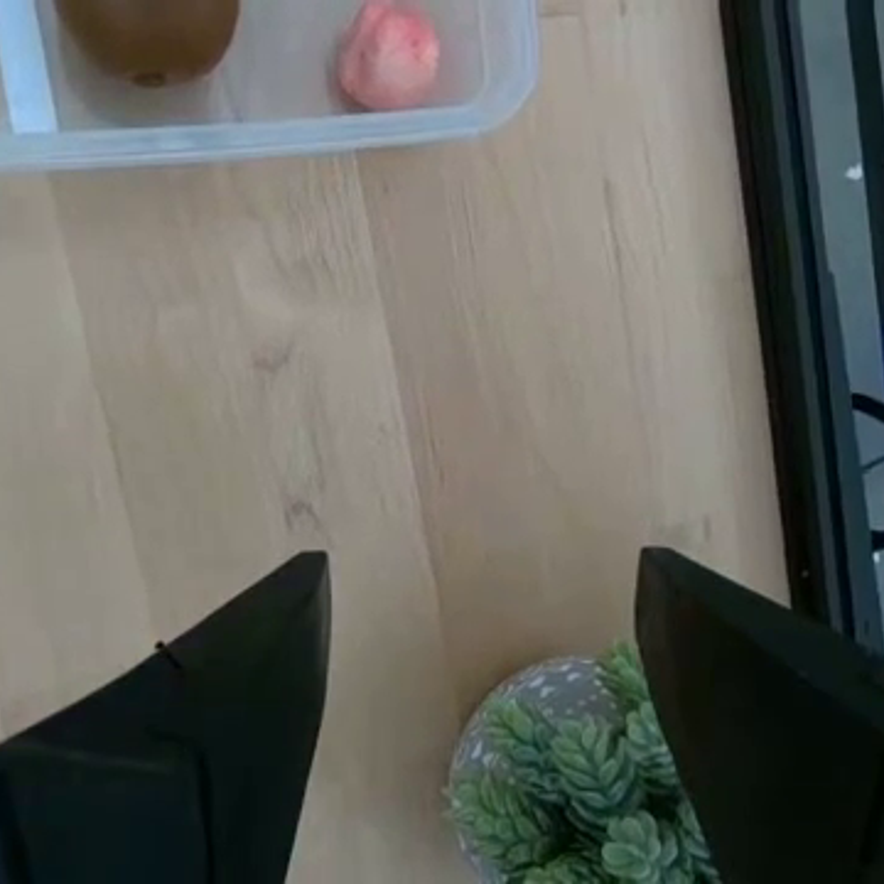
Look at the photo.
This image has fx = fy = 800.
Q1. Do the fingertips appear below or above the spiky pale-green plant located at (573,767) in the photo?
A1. above

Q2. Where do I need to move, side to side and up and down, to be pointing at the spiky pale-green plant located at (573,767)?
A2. right 1.2 in and down 3.4 in

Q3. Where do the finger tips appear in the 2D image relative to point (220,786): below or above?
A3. above

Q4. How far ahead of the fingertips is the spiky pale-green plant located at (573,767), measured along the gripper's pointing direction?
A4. 2.4 in

